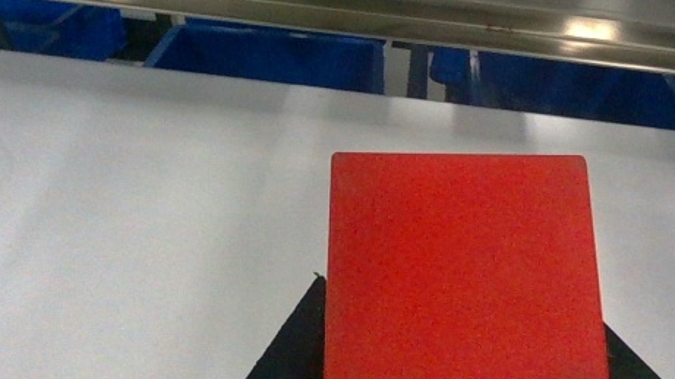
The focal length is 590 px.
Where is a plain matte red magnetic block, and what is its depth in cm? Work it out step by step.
Position in the image: (461, 309)
Opposite edges: (329, 290), (598, 292)
Size in pixels = sqrt((598 - 329)^2 + (292 - 290)^2) = 269 px
True size ≈ 3.4 cm
Distance from the camera = focal length * true size / size in pixels = 590 * 3.4 / 269 = 7.5 cm
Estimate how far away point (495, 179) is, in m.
0.079
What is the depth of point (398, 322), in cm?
7.3
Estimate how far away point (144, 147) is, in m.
0.405
